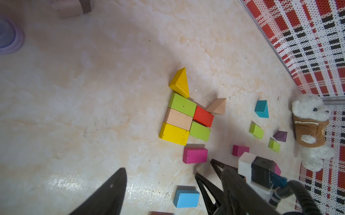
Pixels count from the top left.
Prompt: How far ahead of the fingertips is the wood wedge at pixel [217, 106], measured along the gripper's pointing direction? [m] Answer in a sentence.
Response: The approach depth from the fingertips to the wood wedge at pixel [217, 106] is about 0.194 metres.

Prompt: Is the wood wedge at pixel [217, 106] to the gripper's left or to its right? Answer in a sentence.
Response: In the photo, the wood wedge at pixel [217, 106] is found to the right of the gripper.

